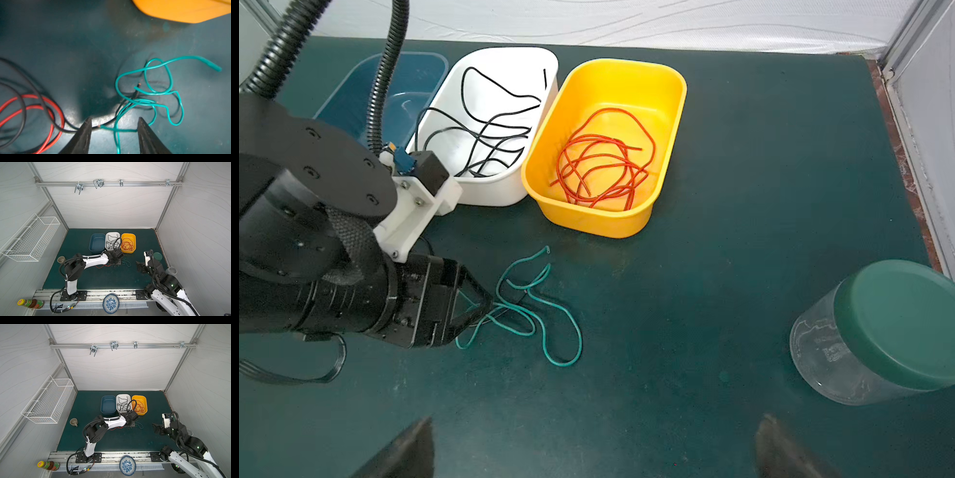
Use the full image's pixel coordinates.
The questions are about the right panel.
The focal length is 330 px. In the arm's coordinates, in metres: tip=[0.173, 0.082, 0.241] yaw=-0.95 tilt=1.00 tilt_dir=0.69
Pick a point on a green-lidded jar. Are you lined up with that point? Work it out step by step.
Green-lidded jar: at (908, 321)
Spot straight below the gripper: (616, 450)
Gap right in the picture ≈ 0.198 m
Gap up in the picture ≈ 0.067 m
Picture right, in the arm's axes = (cos(yaw), sin(yaw)) = (cos(-0.95), sin(-0.95)) = (0.582, -0.813)
Picture up, in the arm's axes = (-sin(yaw), cos(yaw)) = (0.813, 0.582)
Move = gap right × picture right + gap up × picture up = 0.198 × (0.582, -0.813) + 0.067 × (0.813, 0.582) = (0.170, -0.122) m
Target = tip + move = (0.173, 0.082) + (0.170, -0.122) = (0.343, -0.040) m
Distance to move = √(0.170² + (-0.122)²) = 0.209 m
Lined up (within 0.02 m)? 0.209 ≥ 0.02, so no
